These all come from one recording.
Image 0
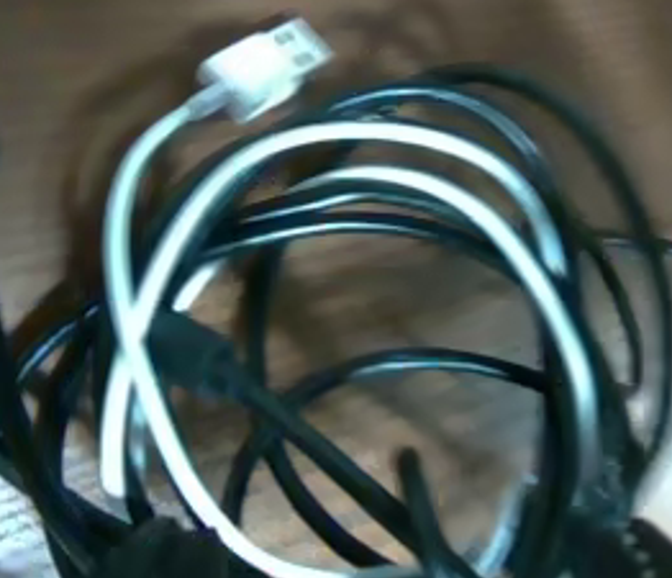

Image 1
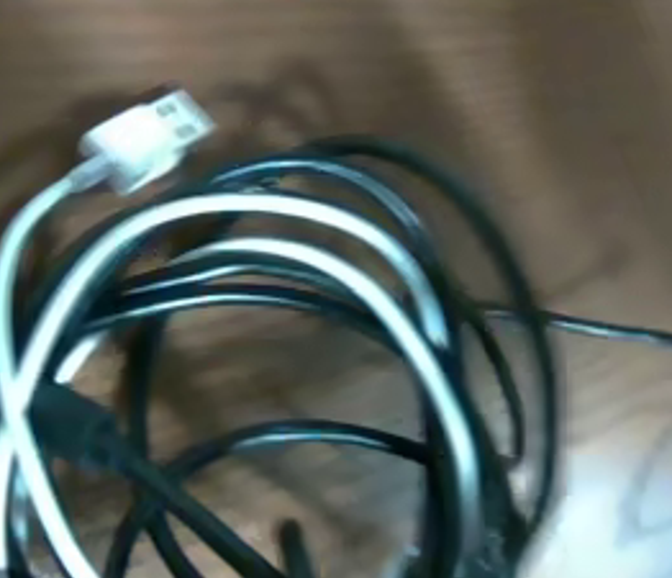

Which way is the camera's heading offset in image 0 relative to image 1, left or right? left
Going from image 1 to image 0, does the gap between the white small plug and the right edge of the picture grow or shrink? shrink
